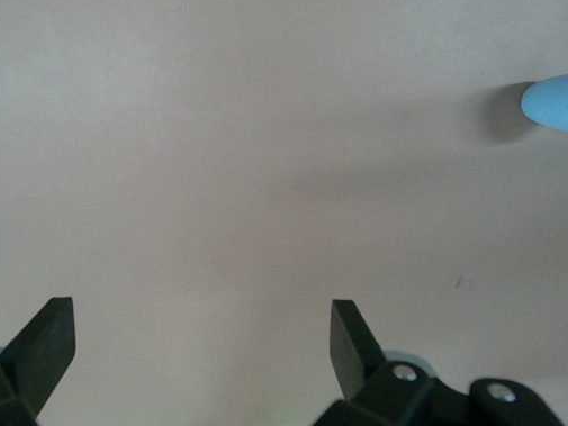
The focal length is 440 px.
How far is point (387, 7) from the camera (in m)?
0.575
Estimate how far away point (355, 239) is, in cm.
62.5
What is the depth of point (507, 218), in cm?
61.9
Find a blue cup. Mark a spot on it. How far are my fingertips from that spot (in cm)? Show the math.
Where the fingertips would meet: pixel (202, 325), depth ≈ 16.4 cm
Blue cup: pixel (555, 102), depth ≈ 52.2 cm
Ahead = object depth − fingertip depth = 52.2 − 16.4 = 35.8 cm
Right of the fingertips ≈ 40.4 cm
Down from the fingertips ≈ -13.3 cm
Total distance = √(ahead² + right² + down²) = √(35.8² + 40.4² + (-13.3)²) = 55.6 cm
